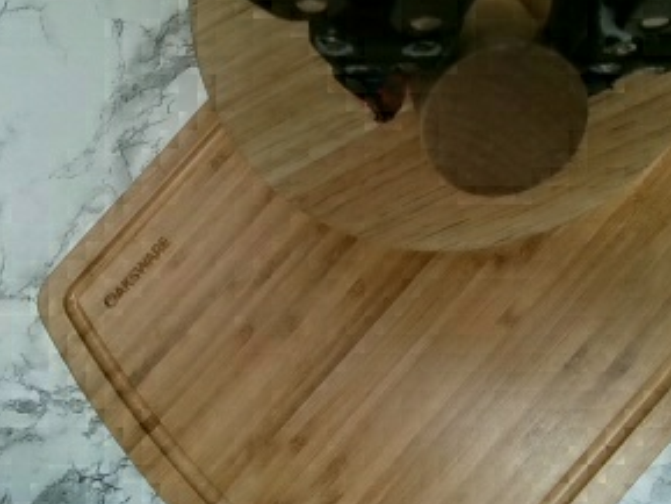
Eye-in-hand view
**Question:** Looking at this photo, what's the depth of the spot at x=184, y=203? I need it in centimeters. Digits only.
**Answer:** 40.0

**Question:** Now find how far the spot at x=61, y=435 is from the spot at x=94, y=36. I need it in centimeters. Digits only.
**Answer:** 24.7

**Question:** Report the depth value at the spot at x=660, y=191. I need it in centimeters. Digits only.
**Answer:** 34.9

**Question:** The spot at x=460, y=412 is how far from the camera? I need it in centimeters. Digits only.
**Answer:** 34.6

